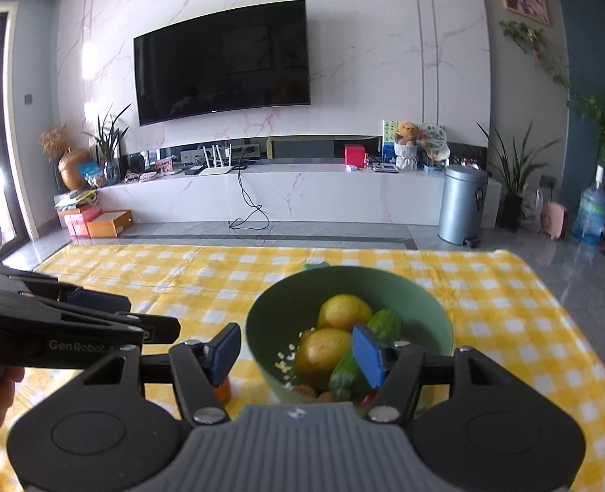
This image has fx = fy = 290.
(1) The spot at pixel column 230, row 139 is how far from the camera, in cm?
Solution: 188.1 centimetres
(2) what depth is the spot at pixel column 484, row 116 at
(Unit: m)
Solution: 1.570 metres
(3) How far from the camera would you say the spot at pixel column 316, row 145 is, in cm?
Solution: 187.0 centimetres
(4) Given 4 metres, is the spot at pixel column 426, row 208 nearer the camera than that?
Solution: Yep
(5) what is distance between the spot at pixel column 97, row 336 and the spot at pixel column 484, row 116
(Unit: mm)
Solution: 2163 millimetres
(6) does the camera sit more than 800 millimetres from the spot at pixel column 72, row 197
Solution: Yep
